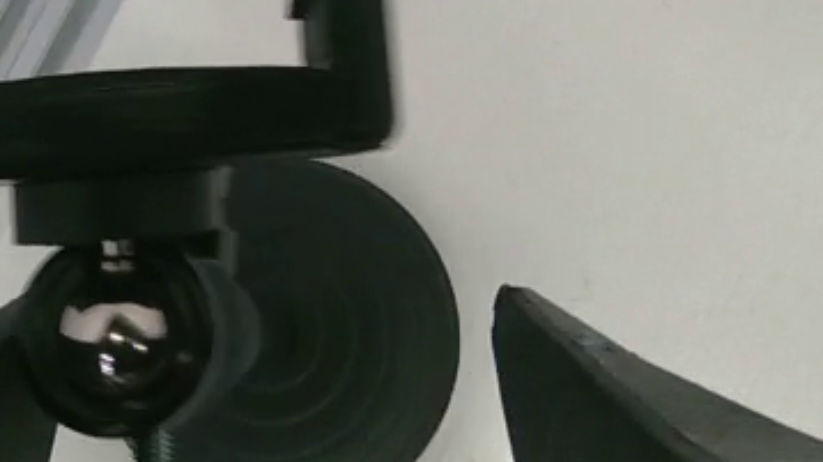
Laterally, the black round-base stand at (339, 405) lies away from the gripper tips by 16 millimetres right.
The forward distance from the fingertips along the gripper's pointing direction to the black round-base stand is 41 millimetres.
